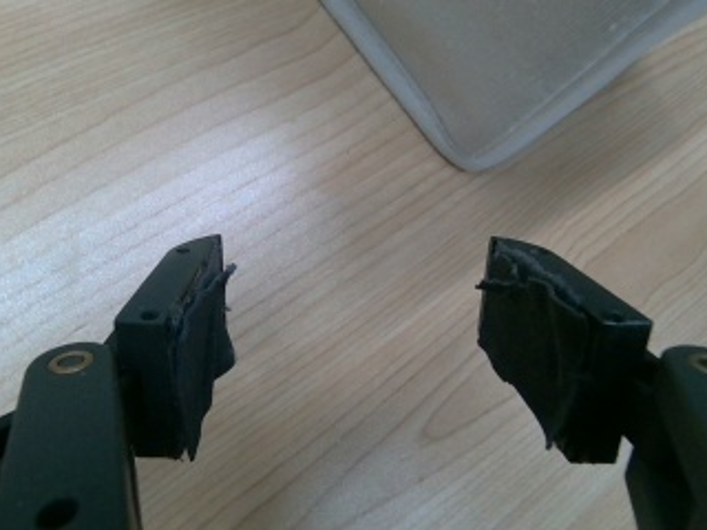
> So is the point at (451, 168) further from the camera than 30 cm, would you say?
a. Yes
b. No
b
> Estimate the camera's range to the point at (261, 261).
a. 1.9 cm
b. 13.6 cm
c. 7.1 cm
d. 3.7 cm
b
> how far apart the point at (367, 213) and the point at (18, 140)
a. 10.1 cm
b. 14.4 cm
a
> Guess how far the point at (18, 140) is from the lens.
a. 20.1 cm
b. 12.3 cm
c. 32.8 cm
b
